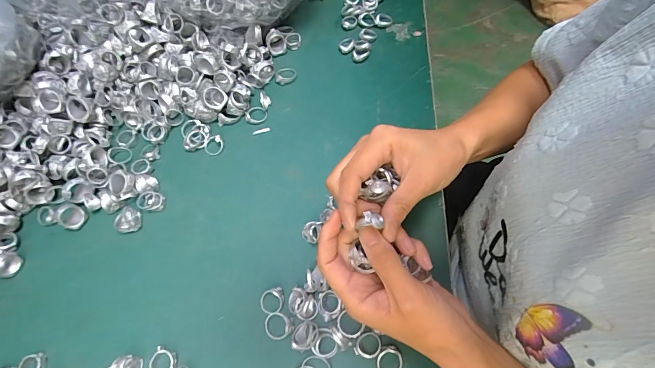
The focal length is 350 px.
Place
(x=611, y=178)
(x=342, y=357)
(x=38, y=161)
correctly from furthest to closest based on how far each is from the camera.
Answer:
(x=38, y=161) → (x=342, y=357) → (x=611, y=178)

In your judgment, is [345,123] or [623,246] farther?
[345,123]

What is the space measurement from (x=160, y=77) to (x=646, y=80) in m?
0.447

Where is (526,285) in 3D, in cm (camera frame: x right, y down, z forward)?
(13.0, 6.6, 22.9)

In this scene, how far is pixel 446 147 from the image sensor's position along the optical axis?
0.851 ft

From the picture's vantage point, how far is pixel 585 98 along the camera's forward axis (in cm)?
22.5

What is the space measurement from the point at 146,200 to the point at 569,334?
38.5cm

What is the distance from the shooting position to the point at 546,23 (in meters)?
1.416

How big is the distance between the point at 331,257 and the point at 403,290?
5.5 cm

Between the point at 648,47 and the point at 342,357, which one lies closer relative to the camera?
the point at 648,47

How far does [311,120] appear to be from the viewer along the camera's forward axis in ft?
1.378

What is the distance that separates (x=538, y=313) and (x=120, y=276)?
370 mm

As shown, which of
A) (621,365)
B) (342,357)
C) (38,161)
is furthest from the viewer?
(38,161)

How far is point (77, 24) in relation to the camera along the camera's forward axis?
43.8cm

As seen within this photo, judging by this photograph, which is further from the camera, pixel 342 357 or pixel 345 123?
pixel 345 123

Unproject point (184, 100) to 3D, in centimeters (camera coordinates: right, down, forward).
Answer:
(-16.8, -9.8, 41.5)

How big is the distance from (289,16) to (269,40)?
6.0 centimetres

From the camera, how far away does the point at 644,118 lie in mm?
187

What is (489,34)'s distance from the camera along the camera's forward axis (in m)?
1.413

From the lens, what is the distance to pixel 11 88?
396mm

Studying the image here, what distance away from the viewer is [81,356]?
0.324 m

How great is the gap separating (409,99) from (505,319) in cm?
26.1

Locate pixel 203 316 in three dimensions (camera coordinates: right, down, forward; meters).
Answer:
(-0.118, 0.126, 0.333)
